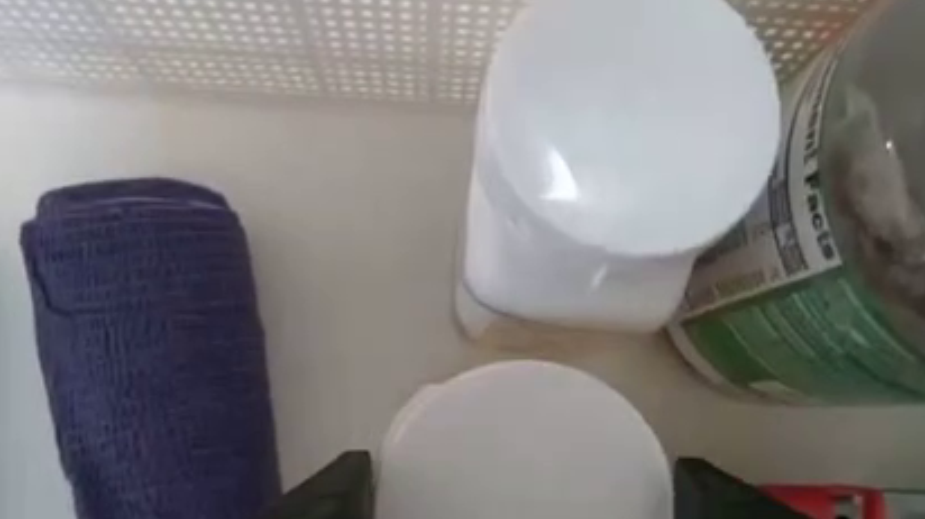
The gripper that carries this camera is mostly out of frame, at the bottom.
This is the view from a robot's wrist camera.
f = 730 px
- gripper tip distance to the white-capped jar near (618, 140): 5cm
